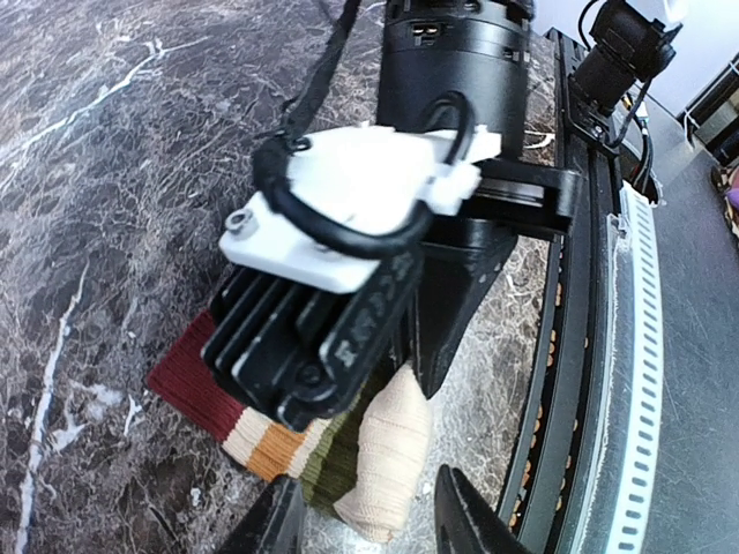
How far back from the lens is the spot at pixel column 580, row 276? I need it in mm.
255 mm.
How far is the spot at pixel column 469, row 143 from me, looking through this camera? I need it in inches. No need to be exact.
4 in.
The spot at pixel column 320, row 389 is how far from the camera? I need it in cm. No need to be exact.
7 cm.
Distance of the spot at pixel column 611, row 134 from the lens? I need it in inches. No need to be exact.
14 in.
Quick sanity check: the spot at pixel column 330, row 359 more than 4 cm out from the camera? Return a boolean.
True
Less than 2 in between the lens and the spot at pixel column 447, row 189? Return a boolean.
False
